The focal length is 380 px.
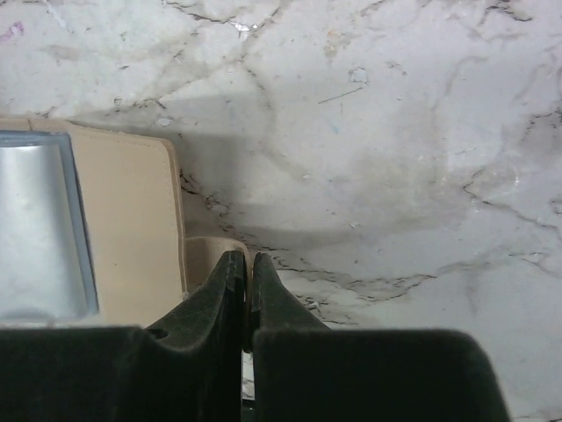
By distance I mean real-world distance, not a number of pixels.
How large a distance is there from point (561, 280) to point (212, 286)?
0.461 feet

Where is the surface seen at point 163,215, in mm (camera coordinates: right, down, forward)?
(-48, 2, 154)

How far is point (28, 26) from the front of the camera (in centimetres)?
16.0

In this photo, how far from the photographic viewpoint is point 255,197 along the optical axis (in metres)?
0.167

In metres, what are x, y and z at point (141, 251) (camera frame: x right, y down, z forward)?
(-0.062, 0.018, 0.166)

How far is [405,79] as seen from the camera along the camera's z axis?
0.464ft

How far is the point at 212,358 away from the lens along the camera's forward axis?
0.197 feet

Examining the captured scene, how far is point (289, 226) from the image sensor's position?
0.553 ft

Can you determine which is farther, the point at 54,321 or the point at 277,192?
the point at 54,321

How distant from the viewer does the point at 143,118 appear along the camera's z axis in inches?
6.46

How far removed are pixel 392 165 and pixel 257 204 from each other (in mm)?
58

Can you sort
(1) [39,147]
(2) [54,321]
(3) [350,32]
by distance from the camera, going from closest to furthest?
(3) [350,32]
(1) [39,147]
(2) [54,321]

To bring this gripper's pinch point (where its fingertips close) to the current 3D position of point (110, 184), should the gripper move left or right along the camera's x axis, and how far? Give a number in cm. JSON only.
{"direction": "left", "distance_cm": 6.2}

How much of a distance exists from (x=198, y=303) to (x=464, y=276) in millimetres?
120

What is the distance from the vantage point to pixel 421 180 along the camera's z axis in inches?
5.99

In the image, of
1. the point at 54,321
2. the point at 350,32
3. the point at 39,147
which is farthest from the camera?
the point at 54,321

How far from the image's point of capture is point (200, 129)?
0.161 meters

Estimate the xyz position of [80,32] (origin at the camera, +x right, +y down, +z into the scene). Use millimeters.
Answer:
(-85, -76, 157)

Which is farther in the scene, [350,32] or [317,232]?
[317,232]

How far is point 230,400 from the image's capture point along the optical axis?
0.085 metres

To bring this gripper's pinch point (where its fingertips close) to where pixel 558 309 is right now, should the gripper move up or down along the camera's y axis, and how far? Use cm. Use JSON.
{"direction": "down", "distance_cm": 2.0}

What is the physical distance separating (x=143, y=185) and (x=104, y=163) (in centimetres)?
2.1

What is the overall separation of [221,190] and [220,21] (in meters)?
0.068

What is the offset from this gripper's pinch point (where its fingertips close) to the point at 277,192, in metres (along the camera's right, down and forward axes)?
(0.010, -0.028, 0.016)

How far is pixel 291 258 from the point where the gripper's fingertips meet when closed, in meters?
0.030

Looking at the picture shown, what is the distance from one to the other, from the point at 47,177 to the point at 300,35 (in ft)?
0.418
